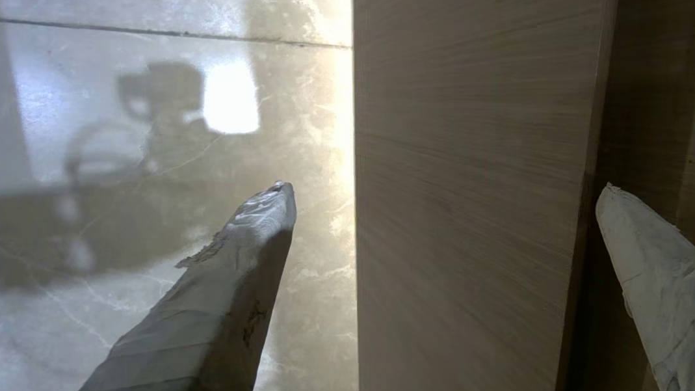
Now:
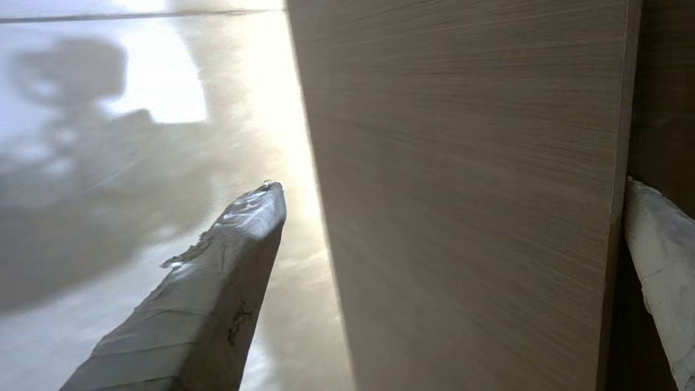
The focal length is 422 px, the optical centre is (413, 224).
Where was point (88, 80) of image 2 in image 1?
[169, 86]
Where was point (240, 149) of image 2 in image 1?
[284, 161]
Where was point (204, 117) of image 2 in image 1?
[257, 130]
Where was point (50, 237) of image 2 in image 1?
[112, 212]
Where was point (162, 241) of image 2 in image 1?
[202, 232]
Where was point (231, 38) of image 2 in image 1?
[294, 64]
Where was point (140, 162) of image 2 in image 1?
[197, 160]
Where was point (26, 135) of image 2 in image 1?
[112, 125]
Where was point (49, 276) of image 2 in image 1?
[104, 246]
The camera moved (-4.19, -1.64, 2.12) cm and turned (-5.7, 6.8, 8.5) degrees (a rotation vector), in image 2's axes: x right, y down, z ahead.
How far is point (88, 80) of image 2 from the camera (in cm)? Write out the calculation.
In image 1: (169, 86)
Lens distortion: small
Without the rotation = (169, 86) rotated by (5.7, -6.8, -8.5) degrees = (62, 71)
Parallax in x = 62 - 88 = -26 px
Pixels from centre = 62 - 413 = -351 px
Depth = (focal length * move right - pixels from centre * move ahead) / parallax = (422 * (-4.19) - (-351) * 2.12) / (-26) = (-1768.18 - (-744.12)) / (-26) = -1024.06 / (-26) = 39.4 cm
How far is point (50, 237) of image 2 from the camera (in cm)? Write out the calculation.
In image 1: (112, 212)
Lens distortion: small
Without the rotation = (112, 212) rotated by (5.7, -6.8, -8.5) degrees = (27, 220)
Parallax in x = 27 - 50 = -23 px
Pixels from centre = 27 - 413 = -386 px
Depth = (focal length * move right - pixels from centre * move ahead) / parallax = (422 * (-4.19) - (-386) * 2.12) / (-23) = (-1768.18 - (-818.32)) / (-23) = -949.86 / (-23) = 41.3 cm
